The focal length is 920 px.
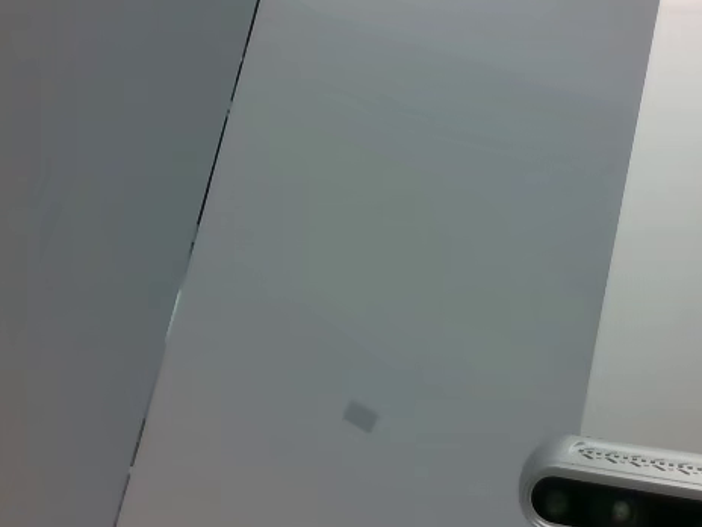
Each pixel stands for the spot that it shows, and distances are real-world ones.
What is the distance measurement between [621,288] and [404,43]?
1686 millimetres

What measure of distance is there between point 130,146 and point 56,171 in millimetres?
102

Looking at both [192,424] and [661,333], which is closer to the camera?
[192,424]

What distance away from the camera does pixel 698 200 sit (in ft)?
8.22

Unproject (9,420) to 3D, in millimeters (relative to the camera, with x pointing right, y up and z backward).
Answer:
(-245, -113, -658)

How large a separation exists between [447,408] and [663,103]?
1932 mm

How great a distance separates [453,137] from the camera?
2.999 ft

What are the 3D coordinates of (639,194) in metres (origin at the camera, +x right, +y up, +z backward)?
(0.762, 0.183, -2.495)

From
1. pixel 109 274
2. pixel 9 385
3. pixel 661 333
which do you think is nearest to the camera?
pixel 9 385

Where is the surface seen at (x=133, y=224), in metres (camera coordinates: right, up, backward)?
(-0.184, 0.033, -0.774)

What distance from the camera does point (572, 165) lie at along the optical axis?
35.84 inches

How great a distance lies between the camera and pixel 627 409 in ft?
7.92

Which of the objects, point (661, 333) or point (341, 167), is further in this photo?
point (661, 333)

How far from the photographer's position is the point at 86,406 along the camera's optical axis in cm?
75.6

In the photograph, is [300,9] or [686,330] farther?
[686,330]

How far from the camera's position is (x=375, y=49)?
3.048 ft

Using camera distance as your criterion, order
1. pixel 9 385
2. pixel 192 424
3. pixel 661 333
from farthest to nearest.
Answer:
pixel 661 333, pixel 192 424, pixel 9 385

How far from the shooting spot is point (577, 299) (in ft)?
2.92

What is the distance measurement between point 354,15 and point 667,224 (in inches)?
69.61

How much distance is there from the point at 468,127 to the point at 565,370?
251 mm

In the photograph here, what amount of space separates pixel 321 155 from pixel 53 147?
318 millimetres

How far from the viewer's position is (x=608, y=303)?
245.5cm

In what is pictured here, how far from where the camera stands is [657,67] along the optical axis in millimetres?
2575
